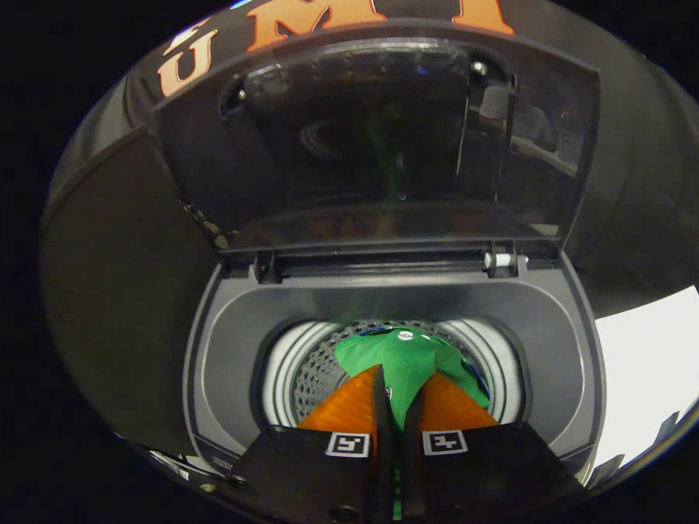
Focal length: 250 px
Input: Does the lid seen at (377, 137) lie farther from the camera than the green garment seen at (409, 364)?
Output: Yes
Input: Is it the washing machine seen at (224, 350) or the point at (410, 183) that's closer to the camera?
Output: The point at (410, 183)
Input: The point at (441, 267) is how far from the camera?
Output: 24.3cm
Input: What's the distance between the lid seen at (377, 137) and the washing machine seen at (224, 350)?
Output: 28.3cm
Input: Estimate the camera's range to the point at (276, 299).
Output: 28.4cm
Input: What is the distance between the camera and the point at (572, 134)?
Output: 10.4cm
